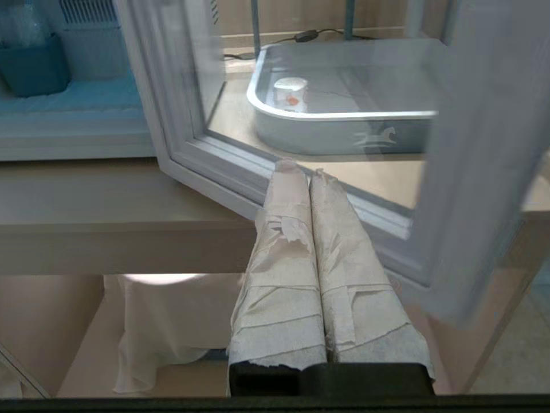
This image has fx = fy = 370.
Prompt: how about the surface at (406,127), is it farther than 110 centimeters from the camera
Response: No

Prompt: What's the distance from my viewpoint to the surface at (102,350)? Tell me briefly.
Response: Depth: 84.4 centimeters.

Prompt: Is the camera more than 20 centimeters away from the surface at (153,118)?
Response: Yes

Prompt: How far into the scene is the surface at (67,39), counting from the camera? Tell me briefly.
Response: 61.5 centimeters from the camera.

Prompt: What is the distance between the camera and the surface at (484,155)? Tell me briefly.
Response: It's about 19.9 centimeters away.

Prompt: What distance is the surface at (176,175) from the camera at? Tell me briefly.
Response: It's 44.1 centimeters away.

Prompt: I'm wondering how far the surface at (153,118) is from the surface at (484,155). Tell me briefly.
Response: About 33.2 centimeters.

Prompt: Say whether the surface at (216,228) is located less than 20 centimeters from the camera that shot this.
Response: No

